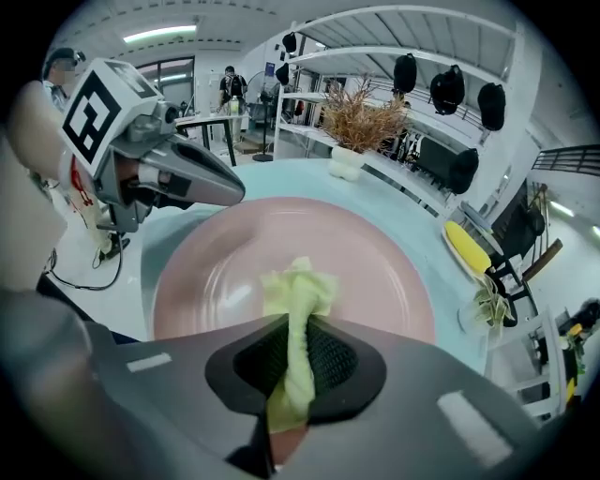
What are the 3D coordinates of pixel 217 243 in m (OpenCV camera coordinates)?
(-0.083, 0.001, 0.134)

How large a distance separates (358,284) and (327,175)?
31.9cm

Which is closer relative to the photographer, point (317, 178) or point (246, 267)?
point (246, 267)

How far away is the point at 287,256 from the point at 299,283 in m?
0.060

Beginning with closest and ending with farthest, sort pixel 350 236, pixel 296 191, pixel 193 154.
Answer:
1. pixel 193 154
2. pixel 350 236
3. pixel 296 191

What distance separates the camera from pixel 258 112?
9.859 feet

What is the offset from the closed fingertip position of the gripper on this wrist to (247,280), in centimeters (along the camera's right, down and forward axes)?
(-4.4, -1.5, 2.6)

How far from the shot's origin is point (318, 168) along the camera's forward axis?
0.398 meters

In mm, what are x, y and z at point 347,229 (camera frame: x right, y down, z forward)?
(68, -19, 191)

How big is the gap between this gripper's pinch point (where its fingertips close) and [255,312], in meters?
0.034

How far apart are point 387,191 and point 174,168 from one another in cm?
48.3

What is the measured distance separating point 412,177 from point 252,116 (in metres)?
4.233

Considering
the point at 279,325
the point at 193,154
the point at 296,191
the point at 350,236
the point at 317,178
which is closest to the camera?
the point at 279,325

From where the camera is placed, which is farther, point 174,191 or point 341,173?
point 341,173

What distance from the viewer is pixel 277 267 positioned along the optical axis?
148mm

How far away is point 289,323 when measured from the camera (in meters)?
0.093

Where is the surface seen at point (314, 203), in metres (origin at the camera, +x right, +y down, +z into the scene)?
(0.022, -0.054, 0.194)

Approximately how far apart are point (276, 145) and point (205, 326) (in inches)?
85.74

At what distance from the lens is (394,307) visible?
0.128m

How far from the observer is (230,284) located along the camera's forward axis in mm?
126

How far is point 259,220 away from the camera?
0.566 feet

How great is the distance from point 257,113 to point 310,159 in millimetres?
4308

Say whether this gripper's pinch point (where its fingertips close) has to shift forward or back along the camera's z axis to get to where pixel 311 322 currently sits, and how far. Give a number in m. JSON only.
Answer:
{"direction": "back", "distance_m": 0.019}

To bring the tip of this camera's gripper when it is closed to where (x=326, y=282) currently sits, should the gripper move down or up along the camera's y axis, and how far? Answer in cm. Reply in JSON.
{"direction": "up", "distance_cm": 2.1}

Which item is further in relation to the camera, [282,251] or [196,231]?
[282,251]

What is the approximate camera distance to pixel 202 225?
0.412 ft

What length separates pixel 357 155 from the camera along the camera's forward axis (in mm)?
310
